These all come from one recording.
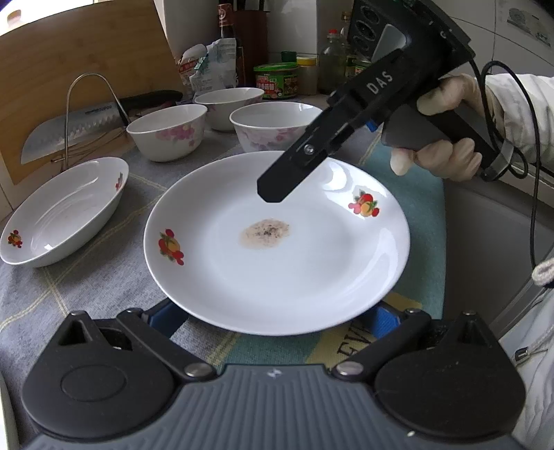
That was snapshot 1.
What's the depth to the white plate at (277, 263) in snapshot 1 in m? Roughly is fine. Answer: 0.17 metres
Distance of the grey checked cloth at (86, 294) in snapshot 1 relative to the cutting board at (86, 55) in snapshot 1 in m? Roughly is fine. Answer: 0.37 metres
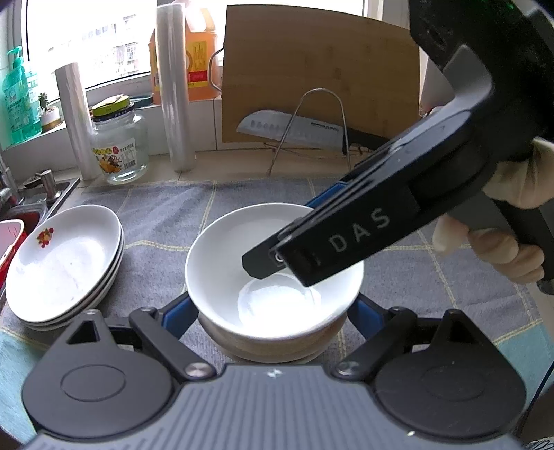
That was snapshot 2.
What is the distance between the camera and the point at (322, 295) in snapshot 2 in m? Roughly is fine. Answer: 0.16 metres
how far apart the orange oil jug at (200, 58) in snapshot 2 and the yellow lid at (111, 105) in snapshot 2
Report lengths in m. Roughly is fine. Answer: 0.18 metres
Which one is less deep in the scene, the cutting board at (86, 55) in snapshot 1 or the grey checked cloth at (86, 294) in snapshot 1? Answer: The grey checked cloth
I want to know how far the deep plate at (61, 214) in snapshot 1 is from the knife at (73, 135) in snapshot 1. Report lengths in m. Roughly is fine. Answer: 0.13 metres
